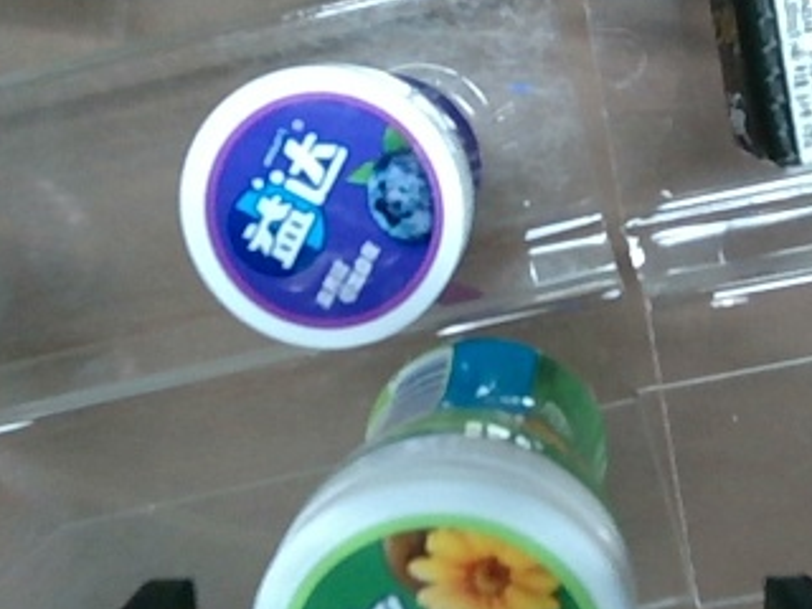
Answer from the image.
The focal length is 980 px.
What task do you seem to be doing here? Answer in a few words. Probably picking up or placing containers
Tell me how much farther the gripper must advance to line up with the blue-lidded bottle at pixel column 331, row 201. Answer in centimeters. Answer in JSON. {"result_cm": 3.7}
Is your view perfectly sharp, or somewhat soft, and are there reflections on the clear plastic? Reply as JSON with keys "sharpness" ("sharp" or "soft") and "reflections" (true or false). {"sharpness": "soft", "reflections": true}
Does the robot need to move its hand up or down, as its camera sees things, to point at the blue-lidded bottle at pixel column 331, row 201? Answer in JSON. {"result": "up"}
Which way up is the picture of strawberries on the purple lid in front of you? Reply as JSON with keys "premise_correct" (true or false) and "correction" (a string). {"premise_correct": false, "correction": "The fruit pictured on the purple lid is a blueberry with green leaves, not strawberries."}
